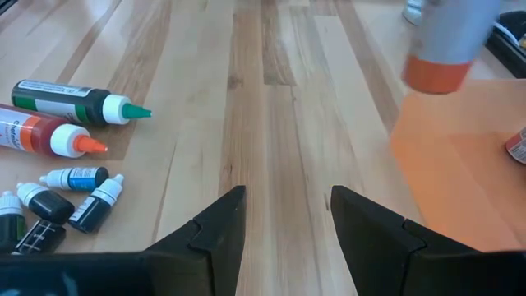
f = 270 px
<question>Range to the orange bottle seen at (x=455, y=27)? Round it. Tell me briefly.</question>
<answer>Around 5 inches.</answer>
<question>How far is the small bottle seen at (x=92, y=213) from where the picture was taken? Round it. Answer in a sentence.</question>
<answer>The small bottle seen at (x=92, y=213) sits about 8 inches away.</answer>
<question>Is the width of the small bottle seen at (x=92, y=213) above 0.31 inches? True or false?</question>
<answer>true</answer>
